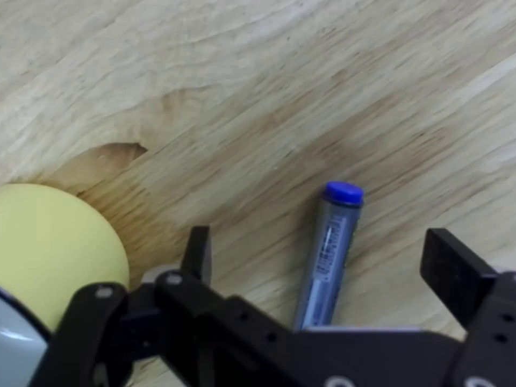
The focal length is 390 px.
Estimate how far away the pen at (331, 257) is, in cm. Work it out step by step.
Physical size ≈ 1.5 cm
Edge pixels: (311, 253), (345, 261)
Size in pixels = √((345 − 311)² + (261 − 253)²) = 35 px
Distance from the camera = focal length × physical size / size in pixels = 390 × 1.5 / 35 = 16.7 cm
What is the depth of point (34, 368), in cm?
18.1
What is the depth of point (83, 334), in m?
0.092
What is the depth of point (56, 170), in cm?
17.9
